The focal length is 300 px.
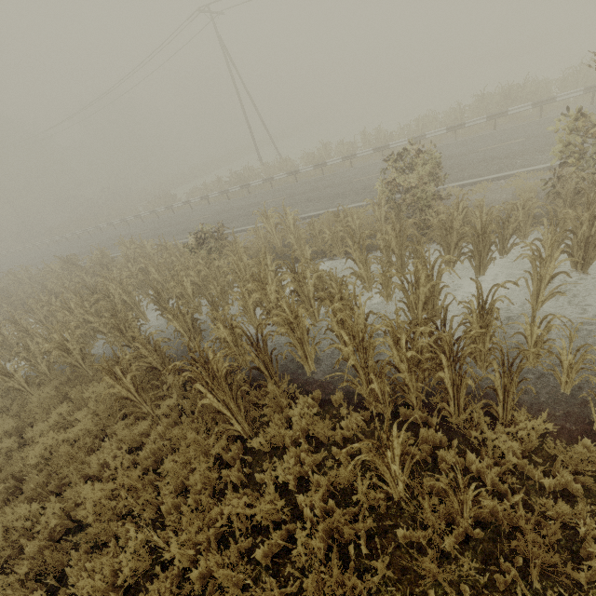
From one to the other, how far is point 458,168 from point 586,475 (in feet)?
41.0

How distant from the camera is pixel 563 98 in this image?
14641 mm

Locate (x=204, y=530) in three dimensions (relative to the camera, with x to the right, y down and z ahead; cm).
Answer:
(-132, 328, 421)

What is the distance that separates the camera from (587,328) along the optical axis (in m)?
5.41

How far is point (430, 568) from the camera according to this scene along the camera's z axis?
3154 millimetres

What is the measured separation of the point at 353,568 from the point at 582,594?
219 cm

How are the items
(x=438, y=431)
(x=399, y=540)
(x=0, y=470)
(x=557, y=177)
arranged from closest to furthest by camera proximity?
(x=399, y=540) → (x=438, y=431) → (x=0, y=470) → (x=557, y=177)

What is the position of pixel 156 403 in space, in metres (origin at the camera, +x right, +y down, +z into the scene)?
(-3.12, 2.34, 6.59)

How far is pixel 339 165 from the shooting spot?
21766mm

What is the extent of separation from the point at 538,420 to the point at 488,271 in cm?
484

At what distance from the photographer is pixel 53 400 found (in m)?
8.05

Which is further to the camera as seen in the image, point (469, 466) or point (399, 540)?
point (469, 466)

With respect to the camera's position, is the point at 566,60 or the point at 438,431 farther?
the point at 566,60

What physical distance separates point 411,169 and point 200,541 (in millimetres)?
10230

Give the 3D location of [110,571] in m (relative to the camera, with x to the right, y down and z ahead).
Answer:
(-2.60, 3.78, 4.12)

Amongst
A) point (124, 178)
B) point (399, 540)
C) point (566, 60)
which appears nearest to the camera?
point (399, 540)

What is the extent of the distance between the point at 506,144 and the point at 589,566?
15.2 meters

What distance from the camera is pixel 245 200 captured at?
2080 centimetres

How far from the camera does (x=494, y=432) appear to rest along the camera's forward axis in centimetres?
418

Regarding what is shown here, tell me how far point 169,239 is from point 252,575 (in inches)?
711

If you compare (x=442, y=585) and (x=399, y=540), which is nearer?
(x=442, y=585)

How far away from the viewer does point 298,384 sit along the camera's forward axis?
6.30 metres

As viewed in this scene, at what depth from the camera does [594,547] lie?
113 inches
